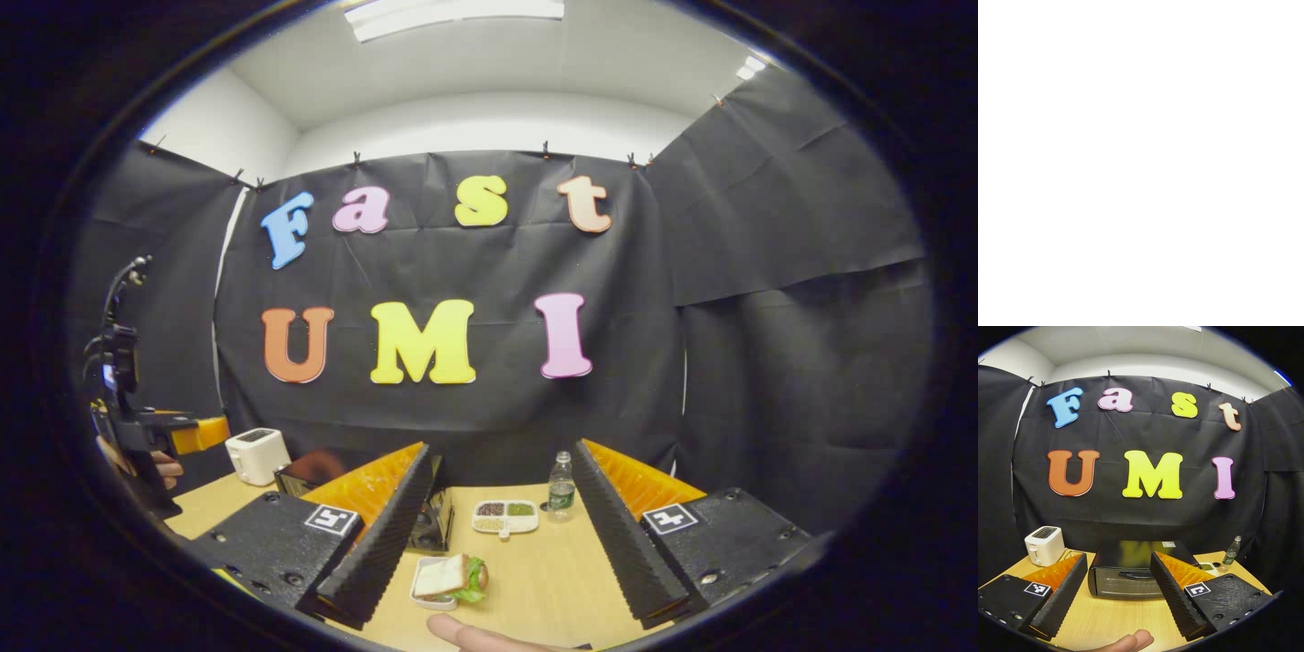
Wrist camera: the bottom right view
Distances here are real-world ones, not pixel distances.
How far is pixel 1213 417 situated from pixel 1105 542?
3.286ft

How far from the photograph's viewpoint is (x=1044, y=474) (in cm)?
69.7

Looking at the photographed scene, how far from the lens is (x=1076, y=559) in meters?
0.115

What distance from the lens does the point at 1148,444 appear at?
0.791 m

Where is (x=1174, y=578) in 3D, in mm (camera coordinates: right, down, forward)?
(27, 74, 86)

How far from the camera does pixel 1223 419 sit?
745 mm

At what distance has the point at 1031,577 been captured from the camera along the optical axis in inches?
2.44

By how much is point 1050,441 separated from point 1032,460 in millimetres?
173

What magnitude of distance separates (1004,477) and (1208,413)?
134.9 centimetres

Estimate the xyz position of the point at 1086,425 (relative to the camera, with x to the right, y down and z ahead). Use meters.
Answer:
(-0.305, -0.433, 0.732)

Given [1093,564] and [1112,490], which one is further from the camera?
[1112,490]

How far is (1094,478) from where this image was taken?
75.1cm

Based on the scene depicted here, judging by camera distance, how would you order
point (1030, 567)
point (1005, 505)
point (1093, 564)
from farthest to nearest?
point (1005, 505), point (1030, 567), point (1093, 564)

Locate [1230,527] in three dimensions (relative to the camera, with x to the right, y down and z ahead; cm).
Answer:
(59.6, 26.9, 78.5)

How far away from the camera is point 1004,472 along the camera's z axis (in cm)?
55.7

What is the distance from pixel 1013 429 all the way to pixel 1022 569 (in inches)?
35.75

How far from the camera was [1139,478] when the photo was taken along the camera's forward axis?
78.8cm

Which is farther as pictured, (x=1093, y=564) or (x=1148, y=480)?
(x=1148, y=480)

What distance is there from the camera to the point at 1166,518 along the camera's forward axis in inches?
30.64

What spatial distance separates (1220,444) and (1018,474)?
1.261 metres

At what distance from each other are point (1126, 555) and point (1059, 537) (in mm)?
381

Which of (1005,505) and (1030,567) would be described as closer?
(1030,567)

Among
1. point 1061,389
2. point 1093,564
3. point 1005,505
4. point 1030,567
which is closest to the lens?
point 1093,564
